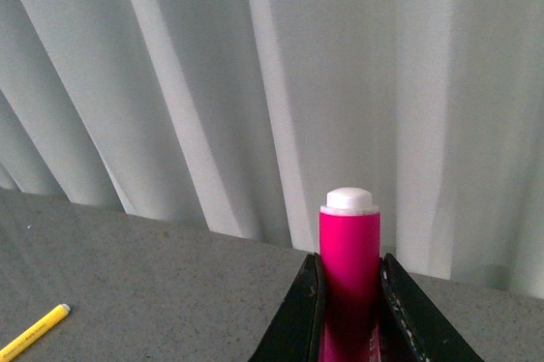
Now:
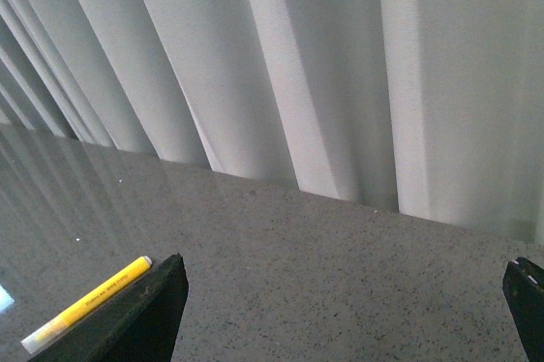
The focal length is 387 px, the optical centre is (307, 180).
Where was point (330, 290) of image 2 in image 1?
[234, 319]
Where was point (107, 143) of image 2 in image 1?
[10, 186]
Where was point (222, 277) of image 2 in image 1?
[139, 316]
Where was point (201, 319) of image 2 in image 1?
[122, 357]
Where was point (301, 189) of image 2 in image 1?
[210, 229]
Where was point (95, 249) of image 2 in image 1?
[6, 300]
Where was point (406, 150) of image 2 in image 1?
[292, 200]
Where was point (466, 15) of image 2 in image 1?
[326, 105]
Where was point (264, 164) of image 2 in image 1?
[176, 206]
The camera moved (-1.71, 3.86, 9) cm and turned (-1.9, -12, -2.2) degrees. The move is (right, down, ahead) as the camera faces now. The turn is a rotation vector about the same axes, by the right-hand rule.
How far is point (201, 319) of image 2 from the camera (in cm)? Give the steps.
Match in image 1: (122, 357)
Lens distortion: small
Without the rotation = (122, 357) rotated by (1.9, 12, 2.2) degrees = (210, 324)
Shift in x = 210 - 201 = 9 px, too small to triangulate
Depth by eye ≈ 35.1 cm
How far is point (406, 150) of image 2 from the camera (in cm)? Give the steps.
Match in image 1: (292, 200)
Lens distortion: small
Without the rotation = (292, 200) rotated by (1.9, 12, 2.2) degrees = (373, 188)
Shift in y = 188 - 150 = 38 px
Pixels from centre = 188 - 180 = 8 px
Depth = (focal length · move down - pixels from centre · move ahead) / shift = (387 · 3.86 - 8 · 9) / 38 = (1493.82 - 72) / 38 = 1421.82 / 38 = 37.4 cm
